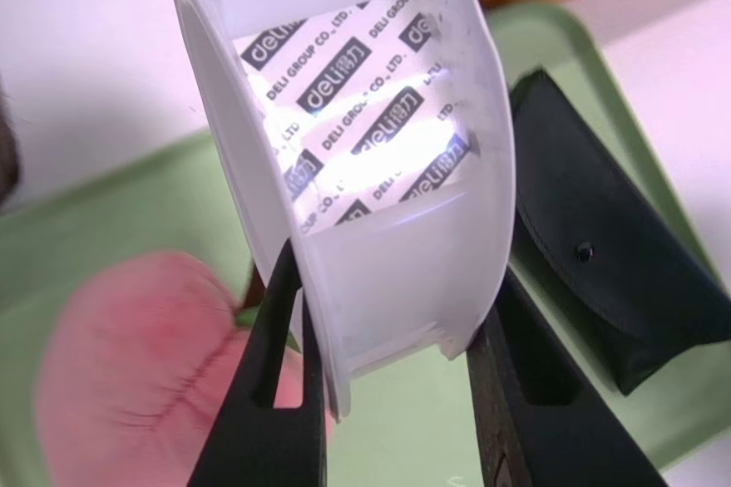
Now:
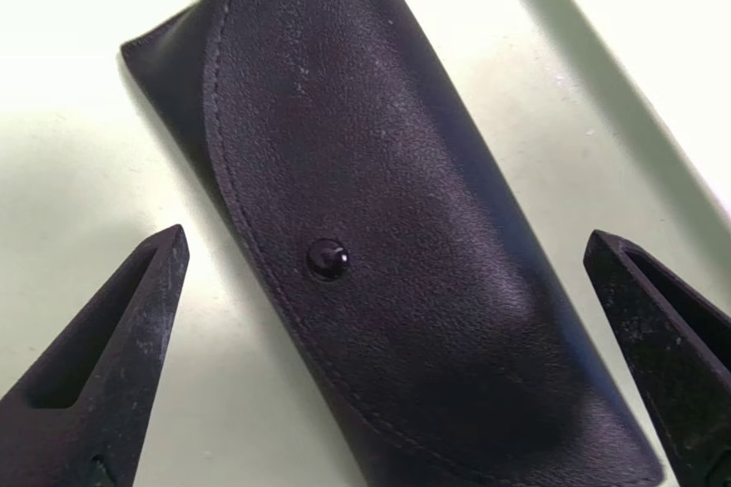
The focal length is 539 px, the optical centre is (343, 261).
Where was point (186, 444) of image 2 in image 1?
[431, 360]
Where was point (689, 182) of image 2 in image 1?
[703, 263]
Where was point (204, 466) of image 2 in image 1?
[439, 373]
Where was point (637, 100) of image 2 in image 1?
[680, 216]
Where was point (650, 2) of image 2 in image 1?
[691, 166]
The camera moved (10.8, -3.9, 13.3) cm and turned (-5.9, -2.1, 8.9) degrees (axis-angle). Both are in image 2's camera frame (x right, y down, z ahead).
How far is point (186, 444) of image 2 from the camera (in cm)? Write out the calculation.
Match in image 1: (431, 360)
Lens distortion: small
Corrected for the turn = (431, 360) rotated by (5.9, 2.1, -8.9) degrees = (460, 288)
Parallax in x = 460 - 186 = 274 px
Pixels from centre = 460 - 343 = 117 px
Depth = (focal length * move right - pixels from centre * move ahead) / parallax = (539 * 10.8 - 117 * 13.3) / 274 = (5821.2 - 1556.1) / 274 = 4265.1 / 274 = 15.6 cm
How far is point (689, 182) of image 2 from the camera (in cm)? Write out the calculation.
Match in image 1: (703, 263)
Lens distortion: small
Corrected for the turn = (703, 263) rotated by (5.9, 2.1, -8.9) degrees = (728, 147)
Parallax in x = 728 - 689 = 39 px
Pixels from centre = 728 - 343 = 385 px
Depth = (focal length * move right - pixels from centre * move ahead) / parallax = (539 * 10.8 - 385 * 13.3) / 39 = (5821.2 - 5120.5) / 39 = 700.7 / 39 = 18.0 cm
